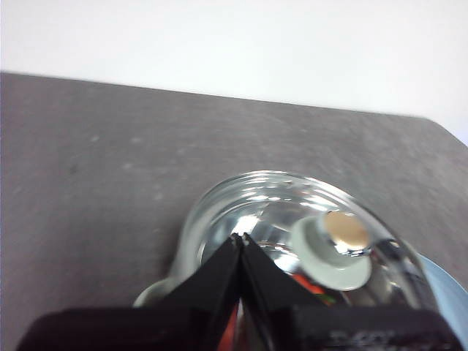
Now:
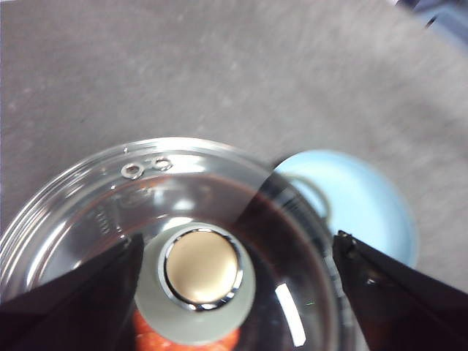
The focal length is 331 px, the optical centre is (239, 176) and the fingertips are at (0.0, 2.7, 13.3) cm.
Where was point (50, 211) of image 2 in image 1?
[227, 193]
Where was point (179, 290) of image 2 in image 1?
[333, 237]
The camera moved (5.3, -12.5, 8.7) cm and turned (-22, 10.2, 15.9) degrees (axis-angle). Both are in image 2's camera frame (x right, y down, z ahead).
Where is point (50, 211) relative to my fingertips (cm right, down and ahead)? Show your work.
Same point in image 1: (227, 193)
Lens distortion: small
Without the rotation = (227, 193) rotated by (22, -10.2, -15.9) degrees = (152, 74)
Shift in y = 74 - 211 = -137 px
Pixels from centre = 74 - 176 = -102 px
Depth = (focal length · move down - pixels from centre · move ahead) / shift = (331 · (-12.5) - (-102) · 8.7) / (-137) = (-4137.5 - (-887.4)) / (-137) = -3250.1 / (-137) = 23.7 cm
Right of the camera = (x - centre x) · depth / focal length = (50 - 239) · 23.7 / 331 = -13.5 cm
Down from the camera = (y - centre y) · depth / focal length = (211 - 176) · 23.7 / 331 = 2.5 cm
Offset = (right, down, depth) - fingertips = (-13.5, 2.5, 23.7) - (0.0, 2.7, 13.3) = (-13.5, -0.2, 10.4) cm
Between the fingers? no
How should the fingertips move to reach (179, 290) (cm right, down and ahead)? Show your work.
Same point in image 1: (333, 237)
Lens distortion: small
Without the rotation = (333, 237) rotated by (22, -10.2, -15.9) degrees = (268, 90)
Shift in y = 90 - 290 = -200 px
Pixels from centre = 90 - 176 = -86 px
Depth = (focal length · move down - pixels from centre · move ahead) / shift = (331 · (-12.5) - (-86) · 8.7) / (-200) = (-4137.5 - (-748.2)) / (-200) = -3389.3 / (-200) = 16.9 cm
Right of the camera = (x - centre x) · depth / focal length = (179 - 239) · 16.9 / 331 = -3.1 cm
Down from the camera = (y - centre y) · depth / focal length = (290 - 176) · 16.9 / 331 = 5.8 cm
Offset = (right, down, depth) - fingertips = (-3.1, 5.8, 16.9) - (0.0, 2.7, 13.3) = (-3.1, 3.1, 3.6) cm
Between the fingers? no
